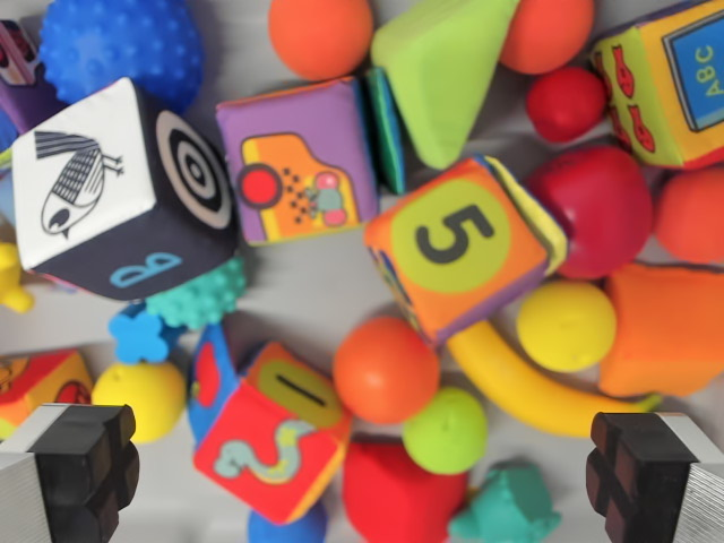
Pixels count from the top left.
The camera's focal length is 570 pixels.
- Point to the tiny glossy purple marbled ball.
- I can't spot any tiny glossy purple marbled ball.
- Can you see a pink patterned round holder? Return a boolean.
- False
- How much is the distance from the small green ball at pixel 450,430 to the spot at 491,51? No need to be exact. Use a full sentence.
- distance from the small green ball at pixel 450,430 to the spot at 491,51 is roughly 238 millimetres
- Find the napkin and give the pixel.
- I don't see any napkin in this image.
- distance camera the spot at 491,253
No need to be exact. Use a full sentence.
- Measured from the camera, the spot at 491,253 is 307 millimetres away.
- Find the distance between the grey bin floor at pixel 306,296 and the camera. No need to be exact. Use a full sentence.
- The grey bin floor at pixel 306,296 sits 415 millimetres from the camera.
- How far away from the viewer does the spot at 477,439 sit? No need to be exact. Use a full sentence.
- The picture puts the spot at 477,439 at a depth of 394 millimetres.
